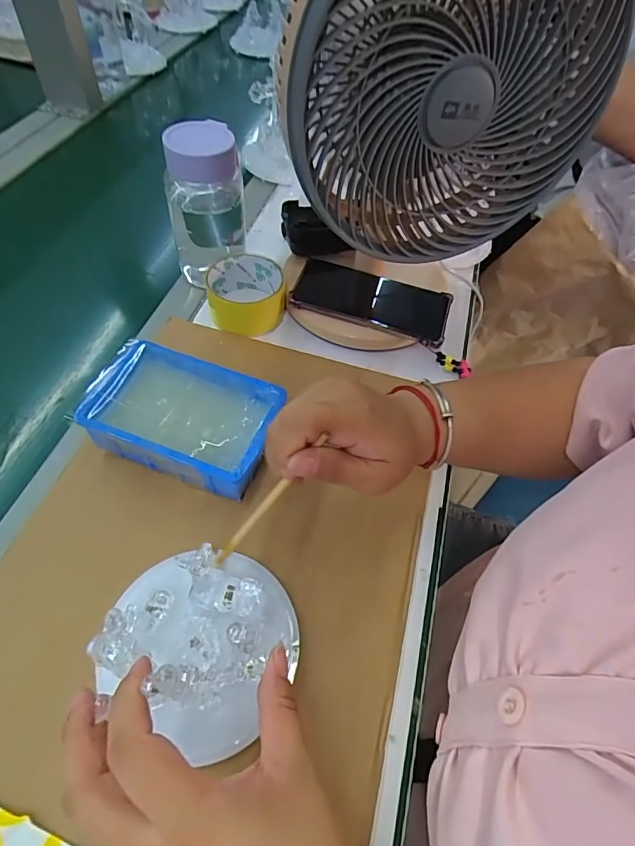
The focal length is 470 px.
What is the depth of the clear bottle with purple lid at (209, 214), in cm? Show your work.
Endpoints: (177, 123), (204, 289)
Real span ≈ 17.7 cm
Apparent span = √((204 - 177)² + (289 - 123)²) = 168 px
Depth = focal length × real span / apparent span = 470 × 17.7 / 168 = 49.5 cm
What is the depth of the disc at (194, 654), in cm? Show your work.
Endpoints: (271, 572), (154, 732)
Real span ≈ 13.3 cm
Apparent span = √((271 - 154)² + (732 - 572)²) = 198 px
Depth = focal length × real span / apparent span = 470 × 13.3 / 198 = 31.6 cm
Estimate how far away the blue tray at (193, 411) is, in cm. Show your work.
Endpoints: (89, 384), (263, 454)
Real span ≈ 15.9 cm
Apparent span = √((263 - 89)² + (454 - 384)²) = 188 px
Depth = focal length × real span / apparent span = 470 × 15.9 / 188 = 39.8 cm
